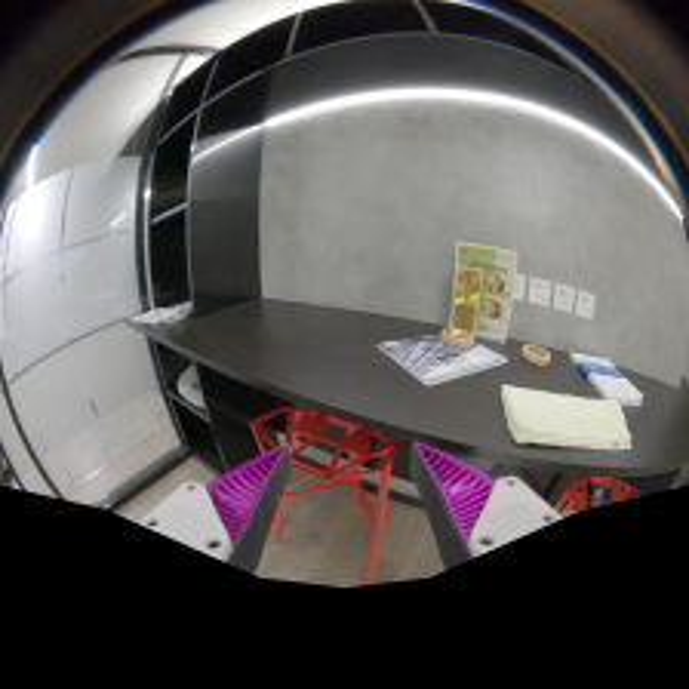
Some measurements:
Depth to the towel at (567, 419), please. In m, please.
0.376 metres.
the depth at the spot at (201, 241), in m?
0.921 metres.
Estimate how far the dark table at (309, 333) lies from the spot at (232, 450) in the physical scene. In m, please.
0.822 metres.
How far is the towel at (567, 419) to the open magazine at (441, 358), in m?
0.363 metres.
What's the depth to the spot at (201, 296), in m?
0.990 metres.
